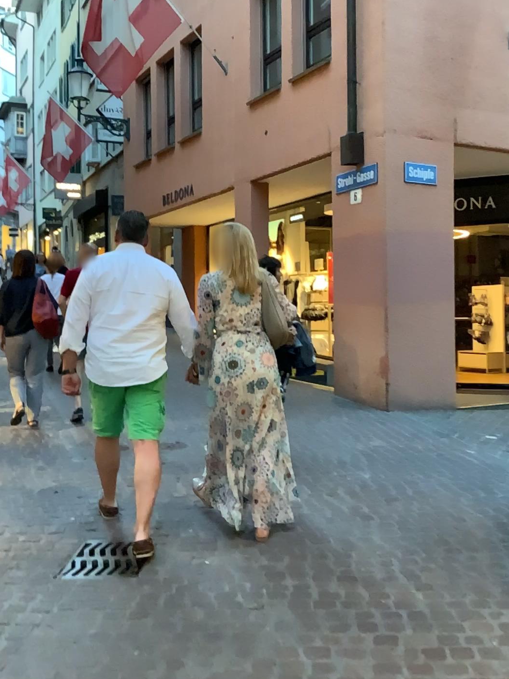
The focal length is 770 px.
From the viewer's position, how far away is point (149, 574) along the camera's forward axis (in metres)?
3.62

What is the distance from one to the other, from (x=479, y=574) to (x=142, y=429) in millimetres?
1762

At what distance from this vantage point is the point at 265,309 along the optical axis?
13.7ft

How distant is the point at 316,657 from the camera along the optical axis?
9.17ft

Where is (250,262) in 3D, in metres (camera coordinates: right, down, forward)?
(-0.02, -0.42, 4.20)

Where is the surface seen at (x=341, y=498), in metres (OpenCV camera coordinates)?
(0.52, 0.95, 4.70)

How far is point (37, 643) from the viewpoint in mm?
2968

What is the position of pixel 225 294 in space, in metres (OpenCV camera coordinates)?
(-0.16, -0.24, 4.17)

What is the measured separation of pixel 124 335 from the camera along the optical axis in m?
3.97

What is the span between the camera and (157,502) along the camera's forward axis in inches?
186

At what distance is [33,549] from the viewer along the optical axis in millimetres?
3962

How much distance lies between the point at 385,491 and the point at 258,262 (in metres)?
1.67

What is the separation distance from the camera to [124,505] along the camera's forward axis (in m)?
4.07

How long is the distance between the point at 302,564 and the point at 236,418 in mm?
840

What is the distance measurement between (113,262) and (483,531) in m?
2.39

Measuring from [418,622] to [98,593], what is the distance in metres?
1.36

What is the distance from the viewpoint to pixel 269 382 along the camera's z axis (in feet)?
13.6
